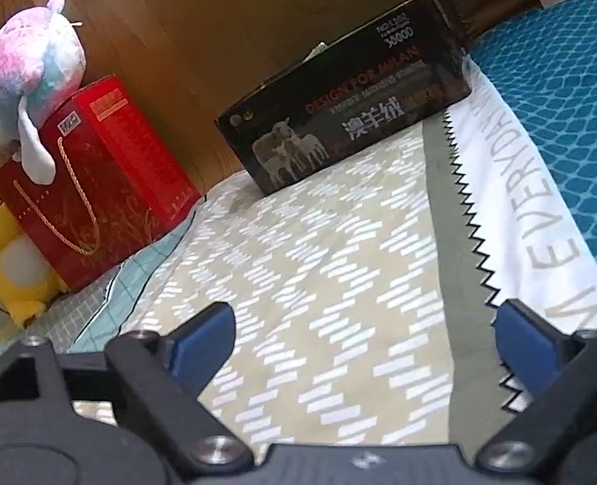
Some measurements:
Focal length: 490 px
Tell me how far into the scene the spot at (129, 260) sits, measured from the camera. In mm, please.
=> Close to 495 mm.
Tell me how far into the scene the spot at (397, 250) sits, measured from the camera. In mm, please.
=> Close to 215 mm.
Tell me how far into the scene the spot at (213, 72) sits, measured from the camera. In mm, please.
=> Close to 504 mm.
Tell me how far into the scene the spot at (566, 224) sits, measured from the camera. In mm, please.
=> Close to 151 mm.
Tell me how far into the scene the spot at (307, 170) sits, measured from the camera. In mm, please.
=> Close to 390 mm.
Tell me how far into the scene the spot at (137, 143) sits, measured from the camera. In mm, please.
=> Close to 519 mm.
